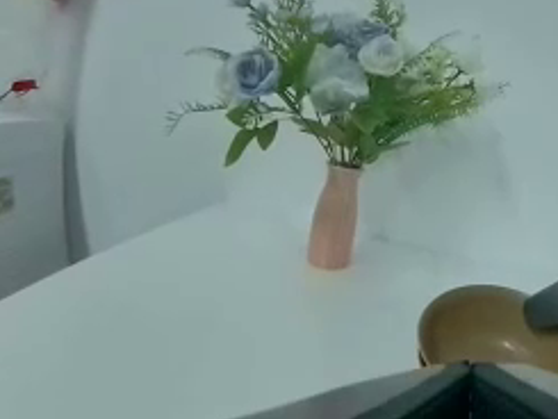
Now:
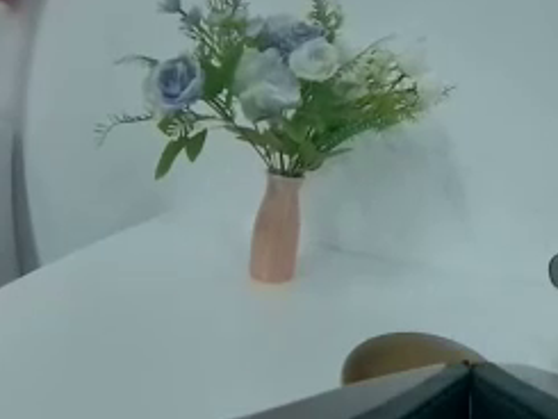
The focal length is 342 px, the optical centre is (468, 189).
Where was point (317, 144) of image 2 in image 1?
[376, 137]
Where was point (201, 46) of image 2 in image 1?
[266, 41]
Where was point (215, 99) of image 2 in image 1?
[285, 92]
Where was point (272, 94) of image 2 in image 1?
[342, 88]
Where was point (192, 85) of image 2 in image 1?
[270, 76]
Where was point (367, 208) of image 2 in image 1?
[419, 199]
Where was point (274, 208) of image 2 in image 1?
[333, 198]
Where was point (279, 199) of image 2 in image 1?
[338, 189]
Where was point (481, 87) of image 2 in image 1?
[532, 83]
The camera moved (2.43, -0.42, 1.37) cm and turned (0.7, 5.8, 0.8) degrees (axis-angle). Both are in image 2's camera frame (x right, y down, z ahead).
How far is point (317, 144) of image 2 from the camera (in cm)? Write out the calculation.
Same point in image 1: (376, 137)
Lens distortion: too large to triangulate
Estimated depth: about 37.2 cm
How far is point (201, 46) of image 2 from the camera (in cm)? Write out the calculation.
Same point in image 1: (266, 41)
Lens distortion: too large to triangulate
Estimated depth: about 25.4 cm
